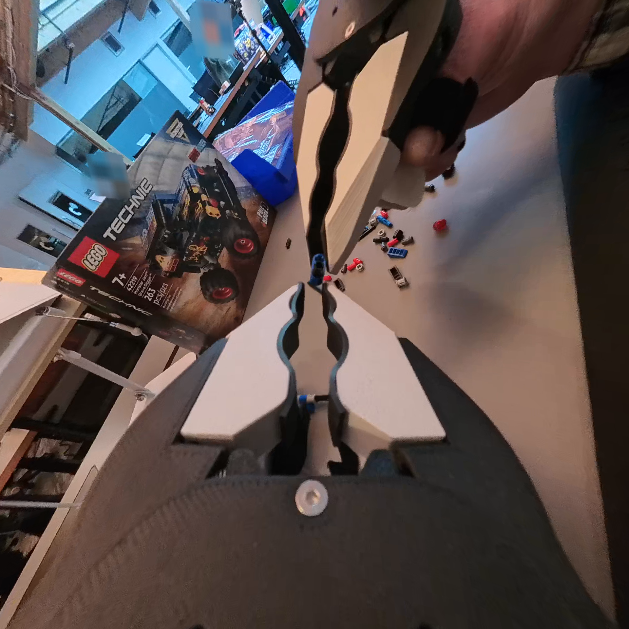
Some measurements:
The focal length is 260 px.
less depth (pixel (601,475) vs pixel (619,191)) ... Pixel (601,475)
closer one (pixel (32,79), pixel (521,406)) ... Pixel (521,406)
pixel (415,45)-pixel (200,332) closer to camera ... Pixel (415,45)
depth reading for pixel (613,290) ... 127 mm
